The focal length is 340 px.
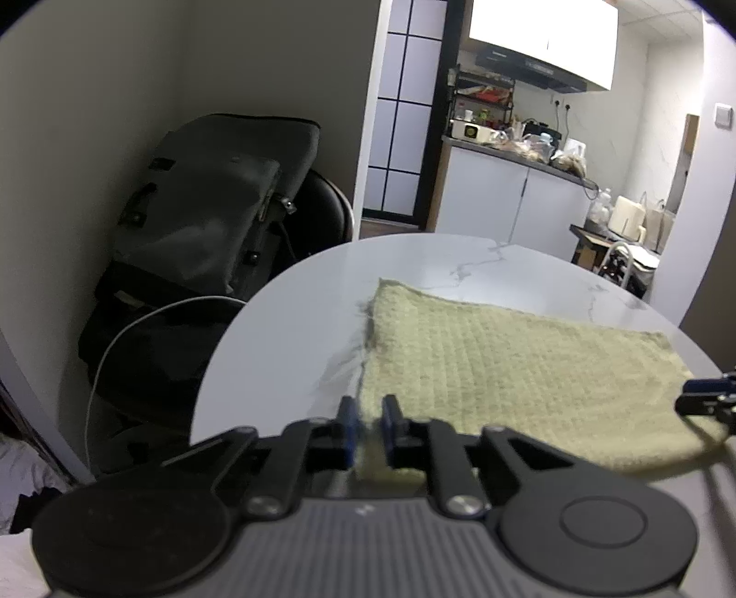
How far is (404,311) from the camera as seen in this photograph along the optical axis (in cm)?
25.6

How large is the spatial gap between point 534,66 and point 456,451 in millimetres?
2304

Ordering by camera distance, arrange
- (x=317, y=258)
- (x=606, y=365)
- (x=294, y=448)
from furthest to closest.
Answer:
(x=317, y=258) > (x=606, y=365) > (x=294, y=448)

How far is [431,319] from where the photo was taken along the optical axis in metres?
0.25

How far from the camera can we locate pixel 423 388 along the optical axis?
0.625 feet

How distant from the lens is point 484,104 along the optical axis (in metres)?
1.83

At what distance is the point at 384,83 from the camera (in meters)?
1.94

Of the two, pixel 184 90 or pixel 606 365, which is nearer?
pixel 606 365

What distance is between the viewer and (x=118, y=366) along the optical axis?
1.484 feet

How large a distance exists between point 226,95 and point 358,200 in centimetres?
45.5

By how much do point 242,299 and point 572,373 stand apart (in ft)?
1.66

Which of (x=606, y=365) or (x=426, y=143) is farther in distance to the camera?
(x=426, y=143)

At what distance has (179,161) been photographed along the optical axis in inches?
20.72

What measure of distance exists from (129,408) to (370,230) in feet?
7.03

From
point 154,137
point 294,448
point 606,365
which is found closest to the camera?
point 294,448

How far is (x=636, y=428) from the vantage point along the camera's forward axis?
0.555 ft

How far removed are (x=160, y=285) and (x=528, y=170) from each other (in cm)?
195.0

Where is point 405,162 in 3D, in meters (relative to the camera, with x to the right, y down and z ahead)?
(0.290, -1.186, 2.265)

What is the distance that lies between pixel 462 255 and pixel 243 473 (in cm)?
36.4

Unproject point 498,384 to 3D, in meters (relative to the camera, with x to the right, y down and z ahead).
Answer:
(0.083, 0.037, 0.198)

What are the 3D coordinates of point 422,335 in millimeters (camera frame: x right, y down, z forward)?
(40, 7, 235)

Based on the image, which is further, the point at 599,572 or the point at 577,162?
the point at 577,162

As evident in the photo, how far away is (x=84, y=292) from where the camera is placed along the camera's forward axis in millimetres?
499
